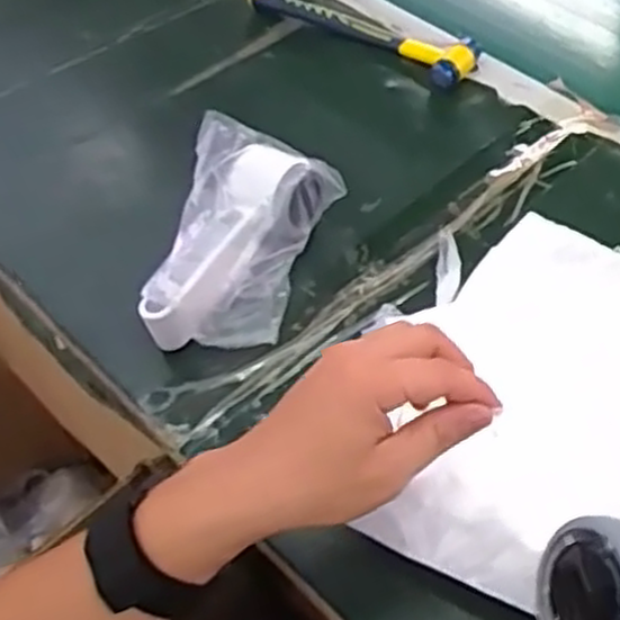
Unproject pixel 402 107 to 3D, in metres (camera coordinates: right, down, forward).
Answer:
(0.083, -0.179, 0.734)

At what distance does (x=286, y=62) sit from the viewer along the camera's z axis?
2.633 ft

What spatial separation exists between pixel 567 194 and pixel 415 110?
0.170 metres

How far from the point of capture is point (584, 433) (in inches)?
18.51

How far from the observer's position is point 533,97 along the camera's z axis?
2.333ft

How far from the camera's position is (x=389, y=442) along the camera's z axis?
38.9cm

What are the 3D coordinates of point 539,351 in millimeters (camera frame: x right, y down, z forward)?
(141, 25, 502)

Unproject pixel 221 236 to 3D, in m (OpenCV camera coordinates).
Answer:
(-0.056, -0.050, 0.594)

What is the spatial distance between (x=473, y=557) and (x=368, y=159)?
36.5 cm

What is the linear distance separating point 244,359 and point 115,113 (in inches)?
12.39

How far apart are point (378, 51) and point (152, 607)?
0.548 meters

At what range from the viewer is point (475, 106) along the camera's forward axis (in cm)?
72.3

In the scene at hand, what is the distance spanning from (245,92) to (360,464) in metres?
0.491

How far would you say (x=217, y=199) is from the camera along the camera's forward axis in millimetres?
608

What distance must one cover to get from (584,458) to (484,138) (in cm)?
32.7

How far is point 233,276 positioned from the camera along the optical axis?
1.936 feet

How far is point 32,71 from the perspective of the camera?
2.690ft

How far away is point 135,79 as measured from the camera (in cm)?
80.5
